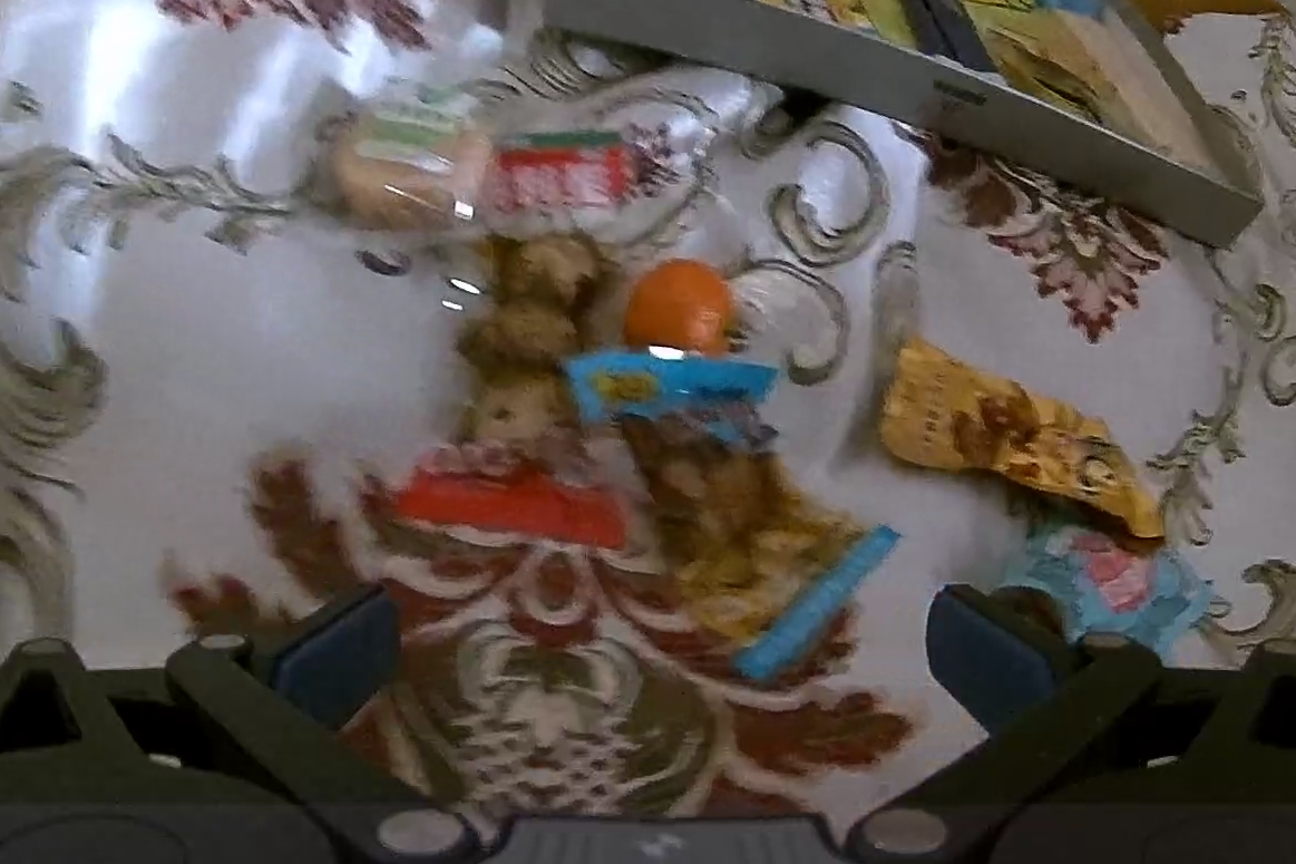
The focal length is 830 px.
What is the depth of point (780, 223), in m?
0.274
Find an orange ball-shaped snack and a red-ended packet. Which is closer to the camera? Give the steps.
Orange ball-shaped snack: at (678, 307), depth ≈ 23.4 cm
Red-ended packet: at (508, 500), depth ≈ 20.9 cm
Depths: 20.9 < 23.4
Closer to the camera: red-ended packet
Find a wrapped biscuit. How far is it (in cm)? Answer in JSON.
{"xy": [419, 165], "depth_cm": 23.2}
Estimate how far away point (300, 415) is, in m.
0.196
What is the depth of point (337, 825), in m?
0.058
